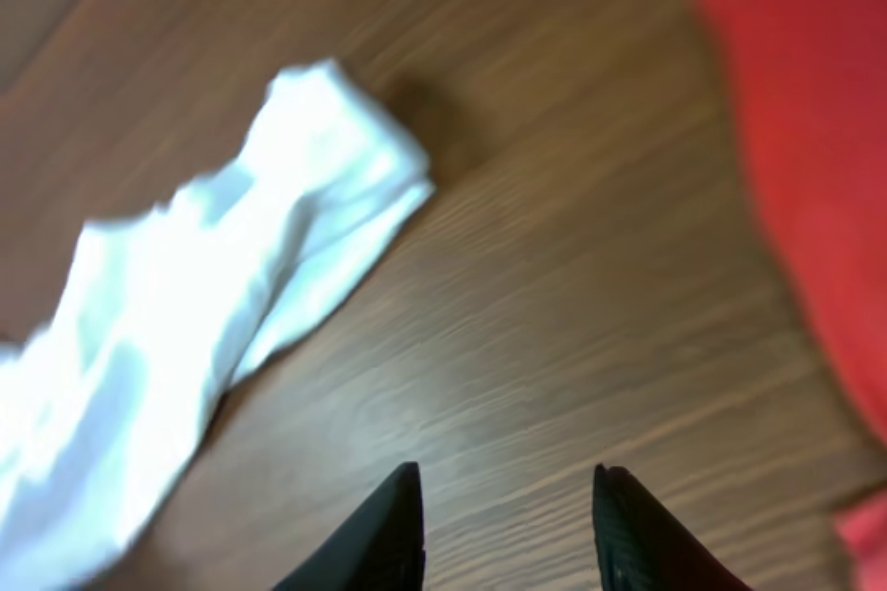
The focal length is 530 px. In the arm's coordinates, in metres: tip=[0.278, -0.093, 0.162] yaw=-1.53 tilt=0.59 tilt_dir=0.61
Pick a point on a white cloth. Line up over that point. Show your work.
White cloth: pixel (206, 279)
Going straight down, the gripper lands at: (644, 388)
Error right in the picture ~ -0.281 m
Error up in the picture ~ 0.058 m
Picture right, in the arm's axes = (cos(yaw), sin(yaw)) = (cos(-1.53), sin(-1.53)) = (0.041, -0.999)
Picture up, in the arm's axes = (-sin(yaw), cos(yaw)) = (0.999, 0.041)
Move = error right * picture right + error up * picture up = -0.281 * (0.041, -0.999) + 0.058 * (0.999, 0.041) = (0.046, 0.283) m
Target = tip + move = (0.278, -0.093) + (0.046, 0.283) = (0.324, 0.190) m
Distance to move = sqrt(0.046**2 + 0.283**2) = 0.287 m
Lined up already (within 0.02 m)? 0.287 >= 0.02, so no
